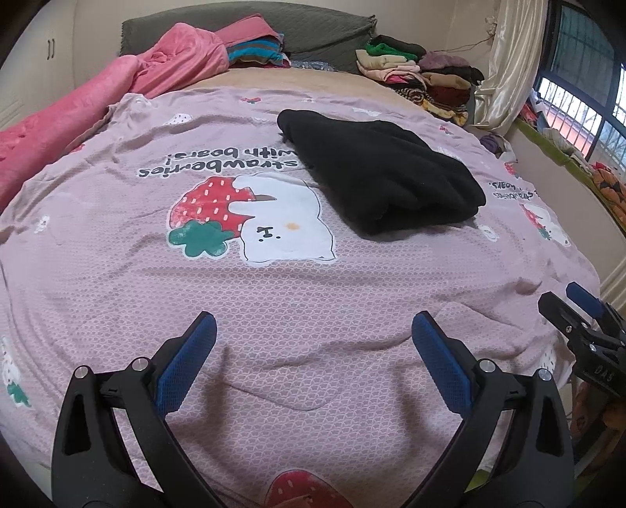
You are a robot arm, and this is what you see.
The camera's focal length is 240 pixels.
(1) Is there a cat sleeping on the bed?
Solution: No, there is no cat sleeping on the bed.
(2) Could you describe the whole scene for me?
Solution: A bed is covered with a pale pinkish-purple sheet printed with strawberries and white cartoon animals, and a folded black cloth lies on top. Piles of folded clothes and a bunched pink fabric sit around the far end, with a barred window and pale curtain on the right. Black gripper jaws with blue pads reach in from the bottom, and another similar gripper shows at the right edge.
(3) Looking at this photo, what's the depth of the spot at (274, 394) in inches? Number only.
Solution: 4.6
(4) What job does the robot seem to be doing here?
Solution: It seems to be folding clothes on the bed and stacking them up.
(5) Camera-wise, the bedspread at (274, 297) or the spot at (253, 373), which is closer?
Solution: spot at (253, 373)
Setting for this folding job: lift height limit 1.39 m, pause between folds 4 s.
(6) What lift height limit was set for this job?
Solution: The lift height limit was set to 1.39 m.
